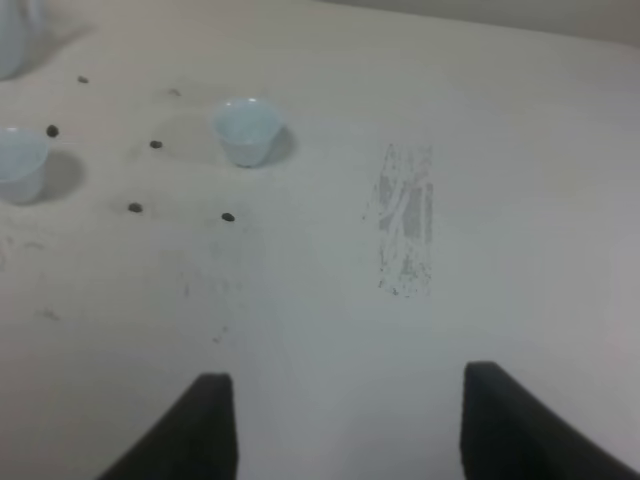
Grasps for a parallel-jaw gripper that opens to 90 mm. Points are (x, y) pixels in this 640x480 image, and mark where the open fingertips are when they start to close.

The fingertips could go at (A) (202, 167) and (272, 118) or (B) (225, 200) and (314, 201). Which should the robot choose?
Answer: A

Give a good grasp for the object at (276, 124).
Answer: [[200, 151], [295, 146]]

